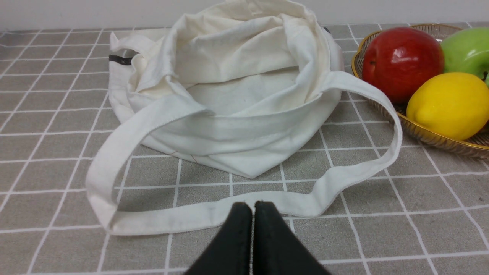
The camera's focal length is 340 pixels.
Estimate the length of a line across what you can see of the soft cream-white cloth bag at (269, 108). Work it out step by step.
True size ≈ 19.6 cm
Edge pixels: (120, 125), (384, 96)
Size in pixels = √((384 − 120)² + (125 − 96)²) = 266 px
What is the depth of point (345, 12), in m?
0.545
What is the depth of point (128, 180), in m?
0.311
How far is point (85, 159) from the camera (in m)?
0.330
